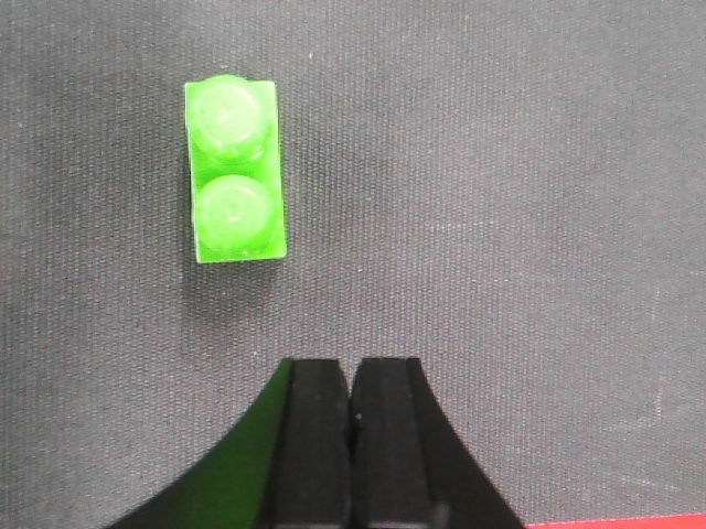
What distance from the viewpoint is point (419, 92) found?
235 mm

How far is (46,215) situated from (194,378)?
3.52 inches

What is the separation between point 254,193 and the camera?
185 mm

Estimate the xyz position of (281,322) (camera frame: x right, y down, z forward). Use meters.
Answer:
(-0.025, 0.035, 0.233)

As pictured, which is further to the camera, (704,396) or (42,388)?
(704,396)

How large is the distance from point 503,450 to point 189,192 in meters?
0.18

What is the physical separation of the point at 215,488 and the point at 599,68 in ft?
0.80

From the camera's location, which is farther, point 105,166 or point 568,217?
point 568,217

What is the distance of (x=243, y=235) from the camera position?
18.5 cm

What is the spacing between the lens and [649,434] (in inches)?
9.91

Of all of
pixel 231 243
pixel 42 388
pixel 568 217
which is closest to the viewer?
pixel 231 243

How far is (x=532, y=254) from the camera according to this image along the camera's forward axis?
243 mm

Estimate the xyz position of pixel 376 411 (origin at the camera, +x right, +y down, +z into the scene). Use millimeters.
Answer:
(6, 28, 88)

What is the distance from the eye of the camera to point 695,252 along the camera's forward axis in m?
0.25

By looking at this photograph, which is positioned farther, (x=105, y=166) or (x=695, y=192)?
(x=695, y=192)

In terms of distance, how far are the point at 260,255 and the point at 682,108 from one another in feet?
0.67

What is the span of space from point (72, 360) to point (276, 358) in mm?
82

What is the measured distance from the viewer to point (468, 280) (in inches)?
9.47

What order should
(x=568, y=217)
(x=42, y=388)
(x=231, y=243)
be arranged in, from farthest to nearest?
1. (x=568, y=217)
2. (x=42, y=388)
3. (x=231, y=243)

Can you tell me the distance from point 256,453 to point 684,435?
252 mm

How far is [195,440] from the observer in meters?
0.23

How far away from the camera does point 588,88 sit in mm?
244

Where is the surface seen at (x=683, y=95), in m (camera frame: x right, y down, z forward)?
(0.156, -0.066, 0.249)
